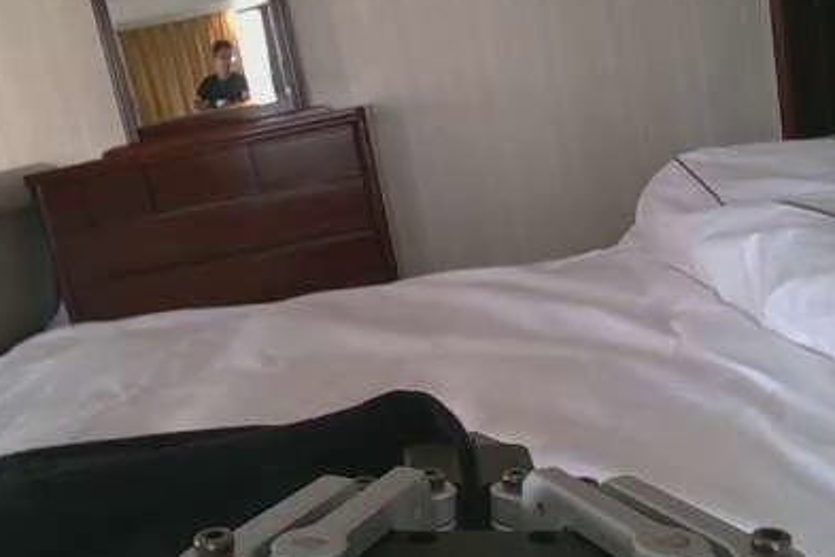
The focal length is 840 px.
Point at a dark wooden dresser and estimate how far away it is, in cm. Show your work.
Position in the image: (211, 213)
Edges: (50, 239), (379, 185)
Span in the image = √((379 − 50)² + (239 − 185)²) = 333 px
Real span ≈ 113.7 cm
Depth = focal length × real span ÷ span in the image = 840 × 113.7 ÷ 333 = 286.8 cm
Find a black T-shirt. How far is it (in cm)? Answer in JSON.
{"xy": [215, 92], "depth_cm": 315.1}
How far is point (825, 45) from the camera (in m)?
2.98
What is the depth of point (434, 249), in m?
3.33
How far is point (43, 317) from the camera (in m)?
3.14
